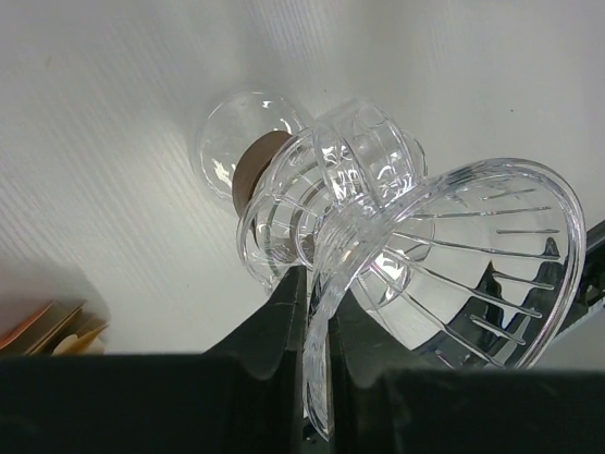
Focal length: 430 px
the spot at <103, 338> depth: 31.3 centimeters
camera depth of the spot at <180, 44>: 25.4 centimeters
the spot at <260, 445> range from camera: 5.7 centimeters
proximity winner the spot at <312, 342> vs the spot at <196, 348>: the spot at <312, 342>
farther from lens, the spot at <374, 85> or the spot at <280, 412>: the spot at <374, 85>
